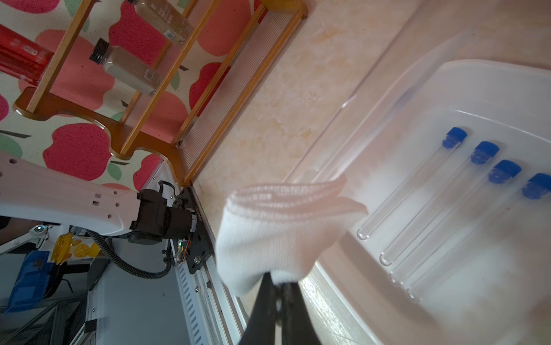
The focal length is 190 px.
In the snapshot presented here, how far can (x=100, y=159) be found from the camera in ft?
1.861

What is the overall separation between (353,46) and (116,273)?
84.9 centimetres

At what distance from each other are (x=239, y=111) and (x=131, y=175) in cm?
45.0

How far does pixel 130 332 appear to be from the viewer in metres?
0.469

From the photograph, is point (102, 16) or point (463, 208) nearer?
point (463, 208)

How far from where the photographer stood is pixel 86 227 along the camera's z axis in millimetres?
270

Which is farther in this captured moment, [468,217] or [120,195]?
[120,195]

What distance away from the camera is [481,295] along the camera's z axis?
0.176 metres

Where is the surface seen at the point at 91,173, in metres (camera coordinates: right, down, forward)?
(-0.556, 0.019, 0.576)

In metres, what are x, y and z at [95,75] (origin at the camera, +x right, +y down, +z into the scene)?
(-0.434, -0.203, 0.462)

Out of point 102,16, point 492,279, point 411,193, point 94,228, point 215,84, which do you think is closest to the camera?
point 492,279

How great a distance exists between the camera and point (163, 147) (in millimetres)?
554

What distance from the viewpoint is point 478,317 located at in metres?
0.173

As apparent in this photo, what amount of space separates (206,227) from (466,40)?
1.696 feet

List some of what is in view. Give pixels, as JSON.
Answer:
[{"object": "white cloth", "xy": [277, 227]}]

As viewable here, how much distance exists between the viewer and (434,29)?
0.271 m

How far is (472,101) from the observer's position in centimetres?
21.1

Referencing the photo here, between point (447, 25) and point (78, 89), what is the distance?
73.4 cm
